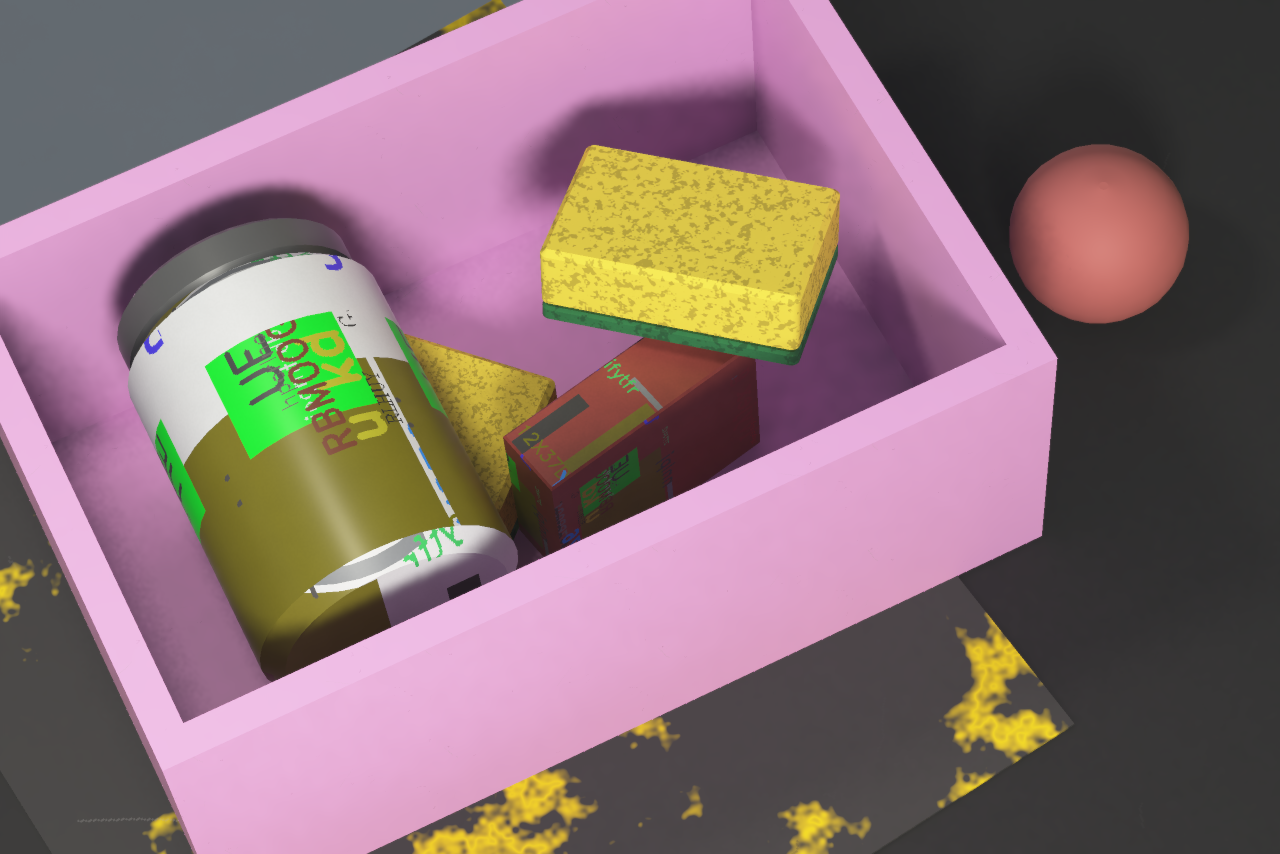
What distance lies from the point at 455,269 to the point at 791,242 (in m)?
0.163

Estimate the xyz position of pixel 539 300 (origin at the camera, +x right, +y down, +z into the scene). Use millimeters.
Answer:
(-35, -44, 1298)

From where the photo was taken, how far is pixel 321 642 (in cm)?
114.3

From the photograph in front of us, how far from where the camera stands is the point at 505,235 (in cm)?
130.7

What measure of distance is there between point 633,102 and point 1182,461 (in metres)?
0.224

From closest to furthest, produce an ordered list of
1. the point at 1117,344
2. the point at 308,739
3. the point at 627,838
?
1. the point at 308,739
2. the point at 627,838
3. the point at 1117,344

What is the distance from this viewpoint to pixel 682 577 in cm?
114.6

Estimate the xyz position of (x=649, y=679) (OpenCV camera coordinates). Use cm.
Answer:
(0.3, 8.1, 119.5)

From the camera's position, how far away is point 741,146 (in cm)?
132.5

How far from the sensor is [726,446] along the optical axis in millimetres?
1250

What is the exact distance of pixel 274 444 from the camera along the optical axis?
1.142m

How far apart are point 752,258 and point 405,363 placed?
0.116 meters

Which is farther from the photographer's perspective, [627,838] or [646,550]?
[627,838]

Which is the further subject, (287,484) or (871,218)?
(871,218)

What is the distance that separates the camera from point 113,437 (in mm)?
1281

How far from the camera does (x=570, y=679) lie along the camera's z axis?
3.832 ft

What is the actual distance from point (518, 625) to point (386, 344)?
110 mm
